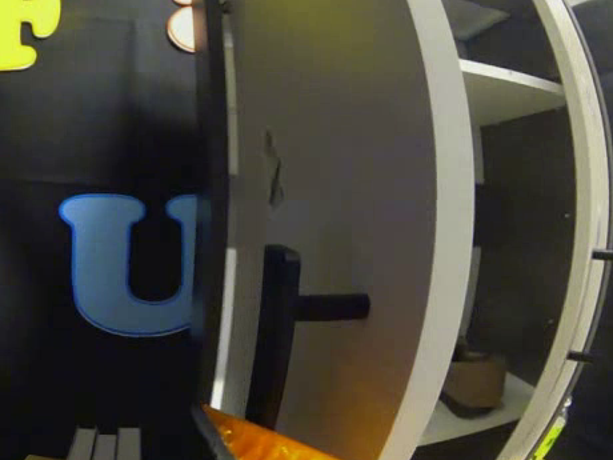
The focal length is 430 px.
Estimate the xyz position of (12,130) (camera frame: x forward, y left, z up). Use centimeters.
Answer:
(74.3, 62.4, 26.0)

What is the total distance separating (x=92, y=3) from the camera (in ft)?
2.66

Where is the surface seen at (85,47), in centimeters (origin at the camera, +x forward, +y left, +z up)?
(81.0, 47.0, 49.5)

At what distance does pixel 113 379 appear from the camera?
2.864 feet

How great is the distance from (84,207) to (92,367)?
0.43 meters

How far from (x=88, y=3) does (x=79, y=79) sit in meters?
0.24

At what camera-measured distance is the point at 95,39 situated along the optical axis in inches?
32.20

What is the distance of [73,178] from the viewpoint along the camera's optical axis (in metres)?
0.81

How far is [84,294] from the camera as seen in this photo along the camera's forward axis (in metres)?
0.84

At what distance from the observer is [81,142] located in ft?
2.68

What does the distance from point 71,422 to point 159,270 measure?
49.1 cm

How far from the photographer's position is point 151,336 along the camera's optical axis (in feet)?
2.95

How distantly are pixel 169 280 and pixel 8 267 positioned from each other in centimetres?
36.5

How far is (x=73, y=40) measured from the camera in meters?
0.80

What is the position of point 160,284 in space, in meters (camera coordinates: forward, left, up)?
(0.900, 0.319, -0.140)

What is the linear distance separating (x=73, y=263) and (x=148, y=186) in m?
0.26

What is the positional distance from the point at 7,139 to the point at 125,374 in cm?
68.7

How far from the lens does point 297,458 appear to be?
0.391ft
